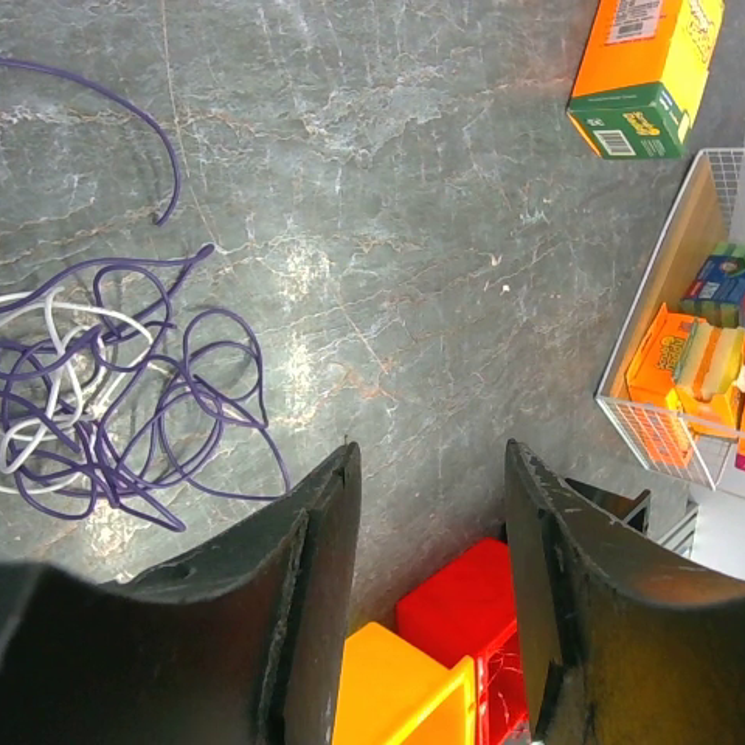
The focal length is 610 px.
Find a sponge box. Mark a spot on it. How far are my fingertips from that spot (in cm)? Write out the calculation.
Where the fingertips would meet: at (429, 453), depth ≈ 14.9 cm
Sponge box: at (638, 89), depth ≈ 40.9 cm
Forward = object depth - fingertip depth = 40.9 - 14.9 = 26.0 cm
Right of the fingertips ≈ 13.7 cm
Down from the fingertips ≈ -21.2 cm
Straight-line distance = √(forward² + right² + down²) = √(26.0² + 13.7² + (-21.2)²) = 36.2 cm
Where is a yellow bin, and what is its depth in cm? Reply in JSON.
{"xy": [401, 697], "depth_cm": 32.7}
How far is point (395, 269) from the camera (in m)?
0.346
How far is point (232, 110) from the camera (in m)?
0.255
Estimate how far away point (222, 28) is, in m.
0.246
